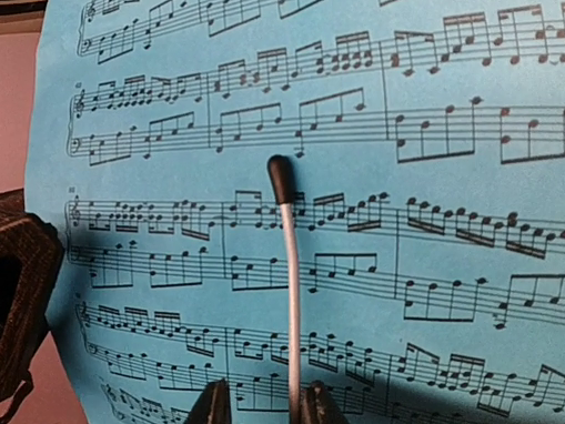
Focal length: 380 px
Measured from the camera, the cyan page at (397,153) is 8 centimeters away.
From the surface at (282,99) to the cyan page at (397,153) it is 3 centimeters.
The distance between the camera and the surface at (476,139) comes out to 7 centimeters.
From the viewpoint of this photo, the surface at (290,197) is 9 centimeters away.
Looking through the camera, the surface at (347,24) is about 8 centimeters away.
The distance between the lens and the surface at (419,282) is 8 centimeters.
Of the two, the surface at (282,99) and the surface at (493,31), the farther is the surface at (282,99).
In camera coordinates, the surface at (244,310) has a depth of 11 centimeters.
